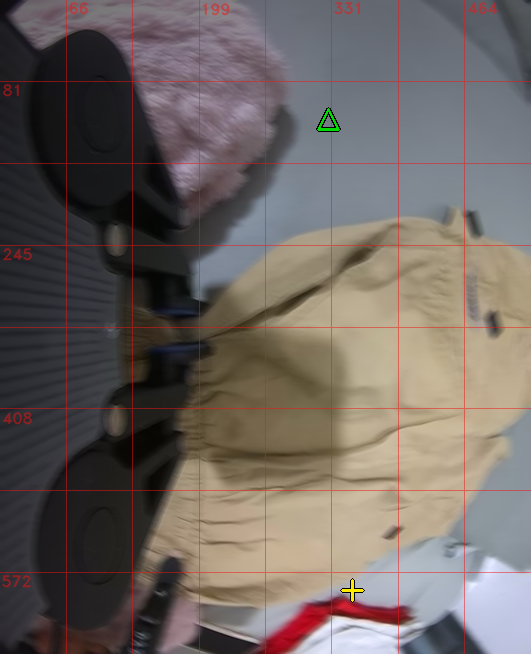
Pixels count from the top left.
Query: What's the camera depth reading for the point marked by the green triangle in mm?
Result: Roughly 192 millimetres.
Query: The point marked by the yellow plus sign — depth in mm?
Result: Roughly 372 millimetres.
